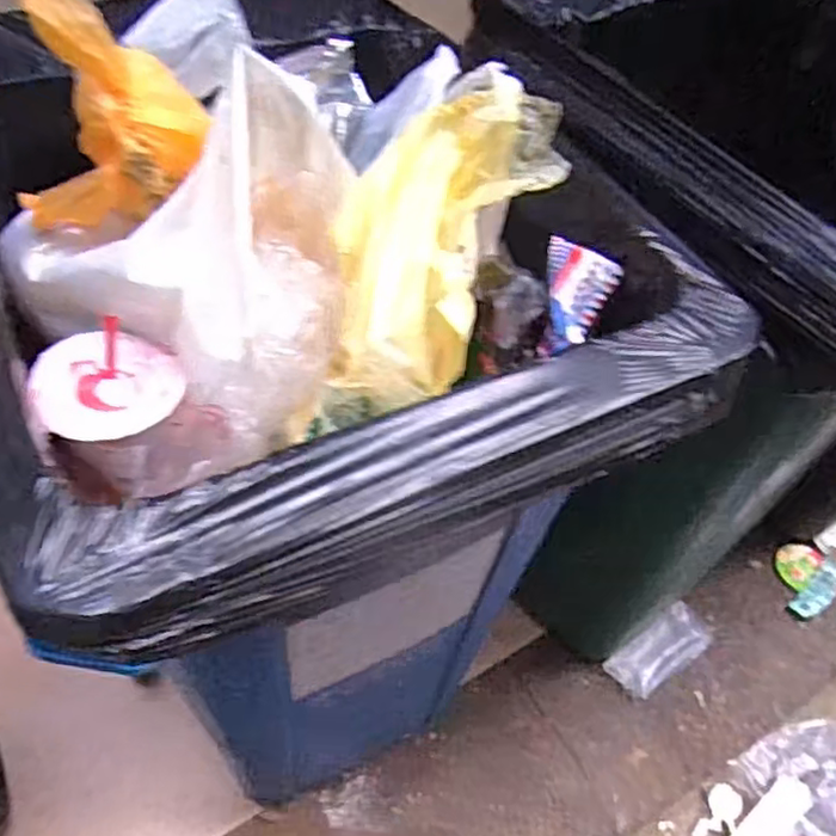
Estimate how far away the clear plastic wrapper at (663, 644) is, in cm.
122.2
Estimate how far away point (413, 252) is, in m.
0.469
